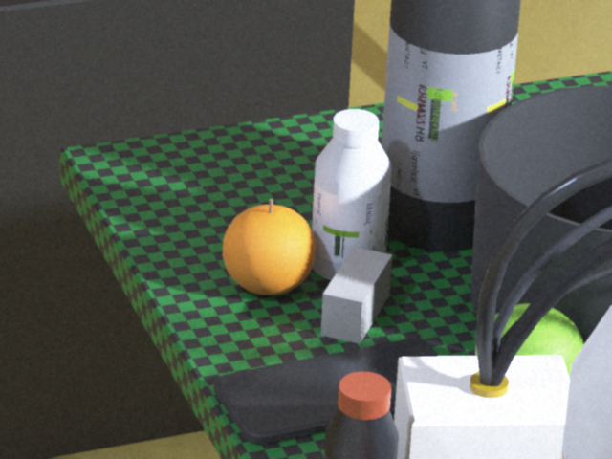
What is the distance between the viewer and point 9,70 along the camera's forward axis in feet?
9.83

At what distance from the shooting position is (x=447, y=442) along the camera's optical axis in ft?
5.52

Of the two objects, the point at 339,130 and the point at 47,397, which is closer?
the point at 339,130

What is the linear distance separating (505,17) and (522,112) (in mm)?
72

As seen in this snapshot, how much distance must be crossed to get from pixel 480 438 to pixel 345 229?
28.0 cm

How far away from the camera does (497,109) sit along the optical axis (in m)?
1.94

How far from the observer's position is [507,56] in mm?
1927

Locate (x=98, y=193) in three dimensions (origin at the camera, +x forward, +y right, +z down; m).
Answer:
(2.034, -0.149, -0.026)

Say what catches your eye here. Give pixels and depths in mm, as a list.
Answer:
- block (356, 295): 1872 mm

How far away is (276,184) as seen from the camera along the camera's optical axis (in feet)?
6.75

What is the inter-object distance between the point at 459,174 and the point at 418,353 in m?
0.15

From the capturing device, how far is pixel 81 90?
303.9 centimetres

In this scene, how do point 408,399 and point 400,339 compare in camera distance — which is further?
point 400,339

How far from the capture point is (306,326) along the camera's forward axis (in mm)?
1896

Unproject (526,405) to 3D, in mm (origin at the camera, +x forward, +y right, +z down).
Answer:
(1694, 131, 105)

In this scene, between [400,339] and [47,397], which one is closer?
[400,339]

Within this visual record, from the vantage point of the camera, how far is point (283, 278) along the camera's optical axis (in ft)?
6.23

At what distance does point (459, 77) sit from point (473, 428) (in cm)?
32.2
